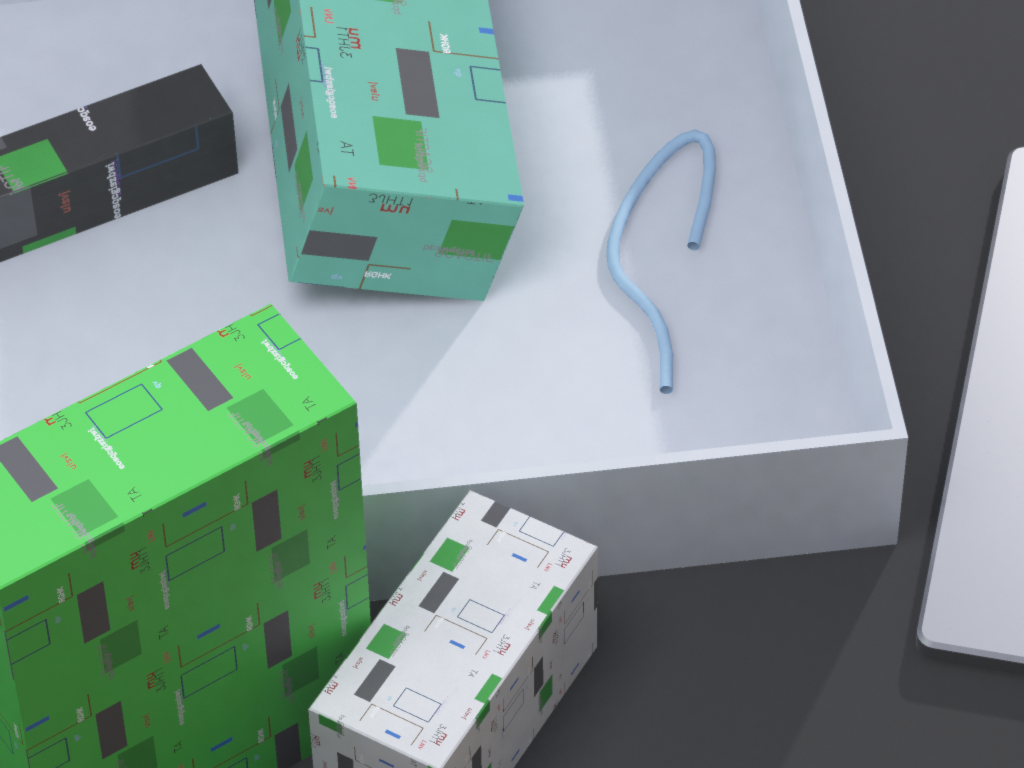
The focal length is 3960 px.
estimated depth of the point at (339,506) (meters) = 1.58
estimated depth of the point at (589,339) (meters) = 1.84
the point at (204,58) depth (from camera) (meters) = 1.96
